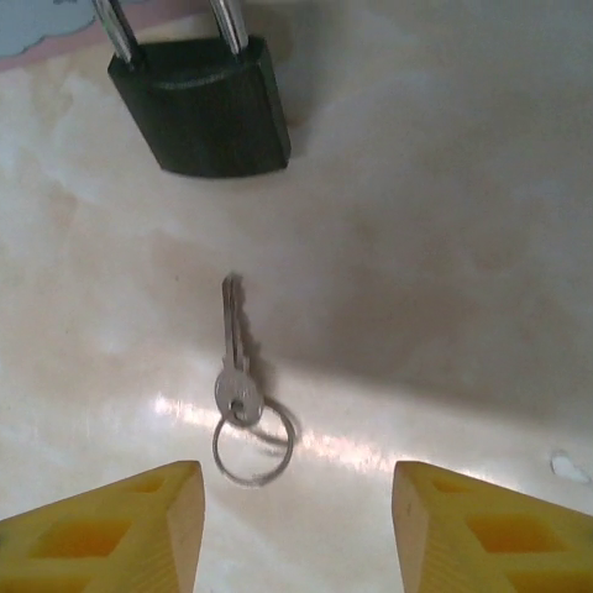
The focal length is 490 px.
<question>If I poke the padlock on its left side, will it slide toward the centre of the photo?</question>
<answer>Yes</answer>
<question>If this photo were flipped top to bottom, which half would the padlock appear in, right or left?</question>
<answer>Left</answer>
